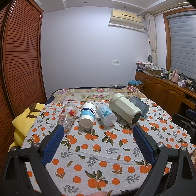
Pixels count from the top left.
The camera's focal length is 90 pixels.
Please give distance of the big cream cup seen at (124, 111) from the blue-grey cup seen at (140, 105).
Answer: Just about 10.1 cm.
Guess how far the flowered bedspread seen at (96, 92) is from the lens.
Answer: Around 143.0 cm.
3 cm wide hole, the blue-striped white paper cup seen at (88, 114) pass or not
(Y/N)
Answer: N
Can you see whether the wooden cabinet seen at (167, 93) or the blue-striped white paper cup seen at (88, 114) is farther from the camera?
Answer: The more distant is the wooden cabinet.
